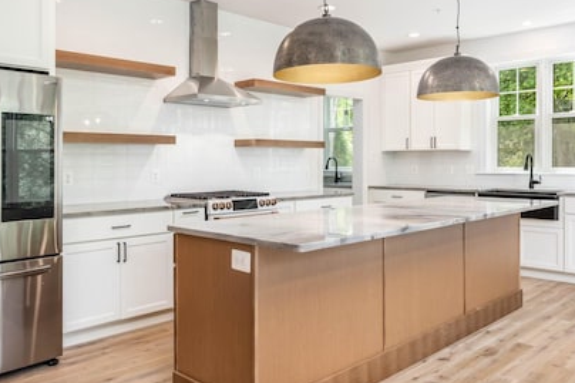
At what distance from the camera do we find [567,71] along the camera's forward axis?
590cm

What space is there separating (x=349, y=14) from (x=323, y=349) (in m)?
3.64

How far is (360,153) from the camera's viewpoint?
694cm

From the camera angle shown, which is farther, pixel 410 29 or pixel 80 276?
pixel 410 29

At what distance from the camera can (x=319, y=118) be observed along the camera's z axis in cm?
616

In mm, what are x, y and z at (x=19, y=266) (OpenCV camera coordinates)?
(-1538, 430, 3046)

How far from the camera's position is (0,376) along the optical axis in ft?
10.1

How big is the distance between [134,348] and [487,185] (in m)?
4.61

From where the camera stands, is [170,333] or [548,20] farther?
[548,20]

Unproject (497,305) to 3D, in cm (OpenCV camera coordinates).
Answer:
(160, 87, 419)

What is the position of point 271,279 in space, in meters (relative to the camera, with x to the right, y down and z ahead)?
(-0.07, 0.39, 2.41)

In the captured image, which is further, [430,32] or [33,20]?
[430,32]

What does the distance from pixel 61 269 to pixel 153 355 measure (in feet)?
2.60

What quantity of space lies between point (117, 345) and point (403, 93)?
466 centimetres

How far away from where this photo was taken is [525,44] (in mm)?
6059

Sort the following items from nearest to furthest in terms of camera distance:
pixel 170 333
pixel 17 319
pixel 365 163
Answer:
pixel 17 319, pixel 170 333, pixel 365 163

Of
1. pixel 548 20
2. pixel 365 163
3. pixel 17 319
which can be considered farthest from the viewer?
pixel 365 163

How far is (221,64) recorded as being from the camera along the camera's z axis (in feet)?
16.9

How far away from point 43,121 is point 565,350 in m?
3.57

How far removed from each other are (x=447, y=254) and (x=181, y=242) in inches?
72.3

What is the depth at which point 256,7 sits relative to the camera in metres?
5.04

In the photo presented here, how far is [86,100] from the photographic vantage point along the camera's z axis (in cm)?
419

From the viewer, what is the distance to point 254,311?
7.68 ft
